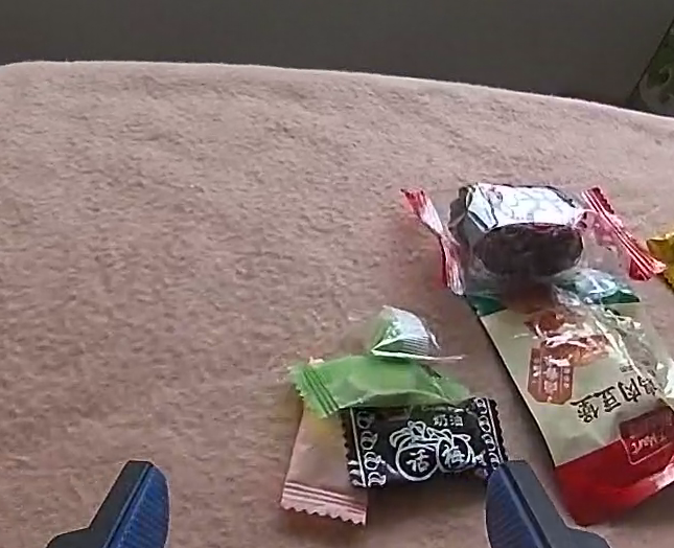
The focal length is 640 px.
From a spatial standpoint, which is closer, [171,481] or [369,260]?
[171,481]

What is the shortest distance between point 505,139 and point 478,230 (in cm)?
10.2

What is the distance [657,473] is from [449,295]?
92 millimetres

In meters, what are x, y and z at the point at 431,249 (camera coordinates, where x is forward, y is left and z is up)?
(0.229, -0.034, 0.009)

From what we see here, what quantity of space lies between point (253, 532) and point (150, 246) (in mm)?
97

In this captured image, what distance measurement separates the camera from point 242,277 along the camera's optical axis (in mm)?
200

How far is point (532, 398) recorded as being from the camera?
0.624 feet

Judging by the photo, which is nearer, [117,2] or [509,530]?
[509,530]

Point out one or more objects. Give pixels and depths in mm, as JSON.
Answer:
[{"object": "red-white pouch", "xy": [602, 405], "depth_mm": 187}, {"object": "black candy", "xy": [424, 448], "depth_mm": 165}, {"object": "green candy", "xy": [370, 380], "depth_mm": 172}, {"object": "red wrapper", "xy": [517, 232], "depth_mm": 207}]

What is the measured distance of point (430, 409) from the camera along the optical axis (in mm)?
174

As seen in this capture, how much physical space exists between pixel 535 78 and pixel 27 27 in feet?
2.25

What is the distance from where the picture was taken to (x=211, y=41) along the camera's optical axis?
2.340 ft

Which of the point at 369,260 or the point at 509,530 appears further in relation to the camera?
the point at 369,260

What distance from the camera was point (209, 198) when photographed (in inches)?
8.61

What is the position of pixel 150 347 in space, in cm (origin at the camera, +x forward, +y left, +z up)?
(17.5, 5.2, -2.0)

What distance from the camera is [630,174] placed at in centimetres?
30.6

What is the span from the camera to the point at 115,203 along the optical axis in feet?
0.68

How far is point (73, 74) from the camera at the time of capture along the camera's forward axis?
0.814 feet
